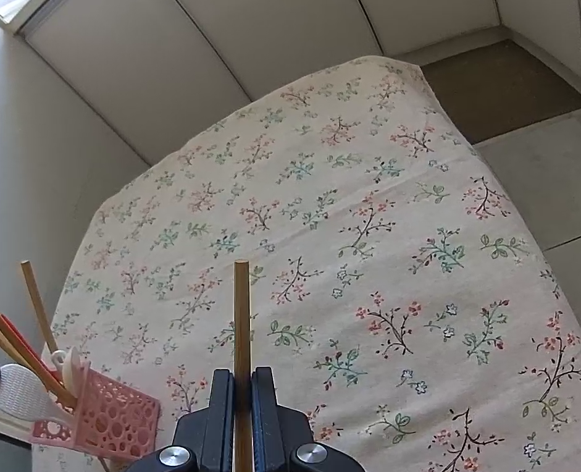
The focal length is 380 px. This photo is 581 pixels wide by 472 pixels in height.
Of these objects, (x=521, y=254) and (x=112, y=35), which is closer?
(x=521, y=254)

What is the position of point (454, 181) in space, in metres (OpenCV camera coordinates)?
(0.161, -0.056, 0.347)

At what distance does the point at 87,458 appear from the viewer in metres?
0.325

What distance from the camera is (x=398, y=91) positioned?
1.518 feet

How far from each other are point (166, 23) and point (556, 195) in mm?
977

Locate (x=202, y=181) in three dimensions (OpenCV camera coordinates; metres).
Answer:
(-0.126, -0.081, 0.538)

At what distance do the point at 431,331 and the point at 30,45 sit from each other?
114.9 centimetres

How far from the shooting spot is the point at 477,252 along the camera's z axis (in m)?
0.290

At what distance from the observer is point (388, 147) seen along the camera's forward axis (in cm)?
41.6

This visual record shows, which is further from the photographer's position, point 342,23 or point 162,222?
point 342,23

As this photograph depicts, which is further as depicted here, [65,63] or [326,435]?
[65,63]

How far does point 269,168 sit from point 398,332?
28.1cm

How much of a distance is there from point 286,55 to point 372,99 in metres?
0.578

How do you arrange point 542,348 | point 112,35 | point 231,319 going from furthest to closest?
point 112,35 → point 231,319 → point 542,348

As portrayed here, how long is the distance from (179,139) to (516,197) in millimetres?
936

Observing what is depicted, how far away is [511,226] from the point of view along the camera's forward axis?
0.290 metres

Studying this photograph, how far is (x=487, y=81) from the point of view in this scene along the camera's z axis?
2.909ft

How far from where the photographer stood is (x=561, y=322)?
22.5 centimetres

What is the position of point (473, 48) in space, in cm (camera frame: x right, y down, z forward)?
(57.3, -58.8, 97.0)

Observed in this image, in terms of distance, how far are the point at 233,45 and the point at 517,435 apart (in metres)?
1.005

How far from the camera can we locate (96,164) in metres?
0.930

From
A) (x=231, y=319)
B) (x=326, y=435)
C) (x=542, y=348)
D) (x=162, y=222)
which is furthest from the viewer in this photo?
(x=162, y=222)

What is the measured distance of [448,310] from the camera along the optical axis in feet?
0.901
